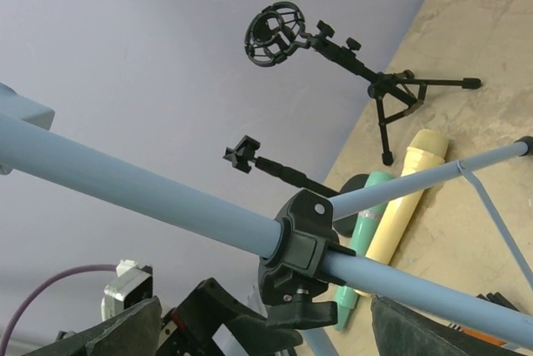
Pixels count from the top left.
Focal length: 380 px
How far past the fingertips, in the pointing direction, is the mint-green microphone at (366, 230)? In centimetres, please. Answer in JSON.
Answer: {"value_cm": 29.6}
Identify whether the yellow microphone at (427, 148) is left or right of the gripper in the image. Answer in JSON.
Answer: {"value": "right"}
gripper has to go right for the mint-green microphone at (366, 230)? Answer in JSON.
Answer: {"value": true}
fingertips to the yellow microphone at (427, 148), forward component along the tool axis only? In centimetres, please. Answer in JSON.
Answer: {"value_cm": 31.5}
